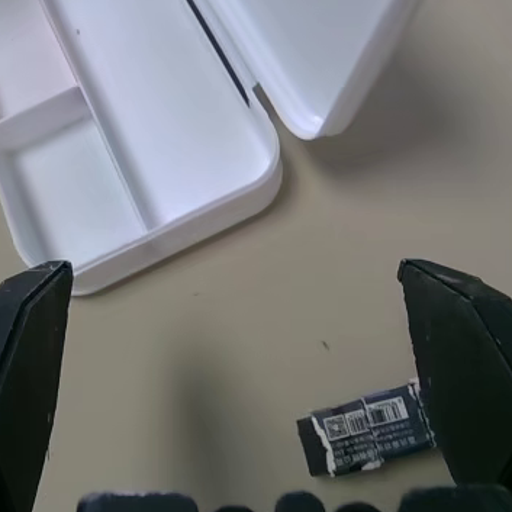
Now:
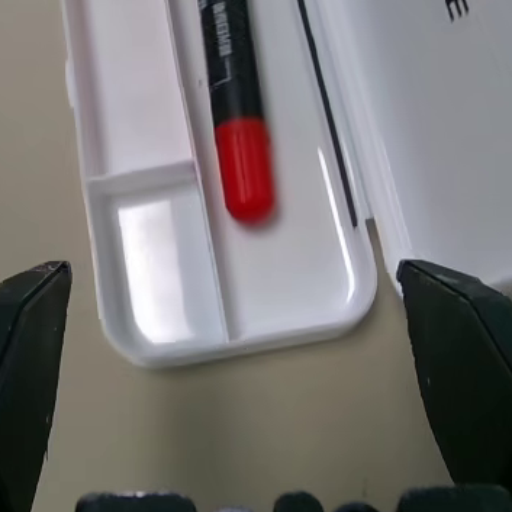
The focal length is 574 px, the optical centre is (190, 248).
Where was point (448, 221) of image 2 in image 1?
[315, 35]
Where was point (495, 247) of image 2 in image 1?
[354, 25]
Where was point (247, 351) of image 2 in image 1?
[171, 251]
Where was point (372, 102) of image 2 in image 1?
out of view
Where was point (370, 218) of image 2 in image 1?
[256, 85]
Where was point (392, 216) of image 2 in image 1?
[274, 70]
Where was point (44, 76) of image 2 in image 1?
out of view
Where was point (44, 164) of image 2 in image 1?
out of view
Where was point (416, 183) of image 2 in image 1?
[283, 23]
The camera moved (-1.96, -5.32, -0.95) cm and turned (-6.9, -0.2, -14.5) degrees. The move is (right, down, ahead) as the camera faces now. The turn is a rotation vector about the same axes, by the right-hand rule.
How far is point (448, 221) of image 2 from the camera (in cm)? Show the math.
Same point in image 1: (315, 35)
Lens distortion: small
With the camera's turn undone = (315, 35) rotated by (6.9, 0.2, 14.5) degrees = (384, -6)
Parallax in y = -6 - 221 = -227 px
Pixels from centre = -6 - 248 = -254 px
Depth = (focal length * move down - pixels from centre * move ahead) / parallax = (574 * (-5.32) - (-254) * (-0.95)) / (-227) = (-3053.68 - 241.3) / (-227) = -3294.98 / (-227) = 14.5 cm
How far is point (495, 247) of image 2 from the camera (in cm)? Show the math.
Same point in image 1: (354, 25)
Lens distortion: small
With the camera's turn undone = (354, 25) rotated by (6.9, 0.2, 14.5) degrees = (427, -6)
Parallax in y = -6 - 247 = -253 px
Pixels from centre = -6 - 248 = -254 px
Depth = (focal length * move down - pixels from centre * move ahead) / parallax = (574 * (-5.32) - (-254) * (-0.95)) / (-253) = (-3053.68 - 241.3) / (-253) = -3294.98 / (-253) = 13.0 cm
